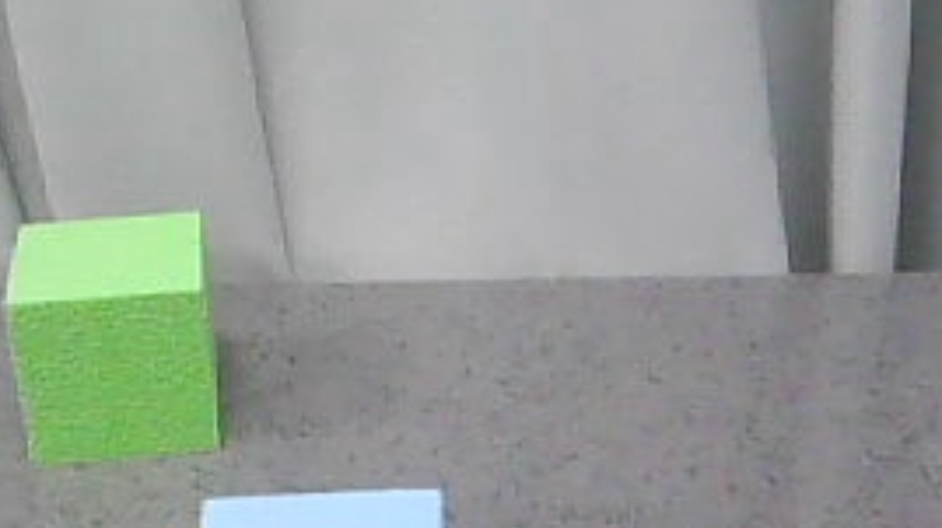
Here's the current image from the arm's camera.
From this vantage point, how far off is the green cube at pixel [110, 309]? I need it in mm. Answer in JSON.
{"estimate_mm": 532}

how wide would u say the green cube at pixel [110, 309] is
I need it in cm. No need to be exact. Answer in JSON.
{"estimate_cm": 6}

